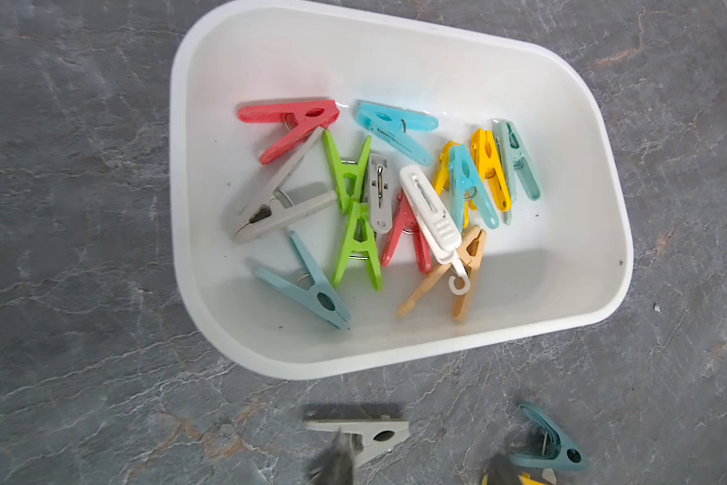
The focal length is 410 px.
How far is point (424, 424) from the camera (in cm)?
23.8
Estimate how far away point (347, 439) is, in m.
0.214
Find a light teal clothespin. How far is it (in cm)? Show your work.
Location: (518, 165)
Edge pixels: (499, 120), (528, 196)
Size in pixels = √((528 - 499)² + (196 - 120)²) = 81 px
Real size ≈ 5.6 cm
Depth = focal length × real size / size in pixels = 410 × 5.6 / 81 = 28.3 cm
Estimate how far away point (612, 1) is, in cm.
41.9
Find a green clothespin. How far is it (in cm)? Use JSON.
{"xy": [347, 170], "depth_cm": 24.1}
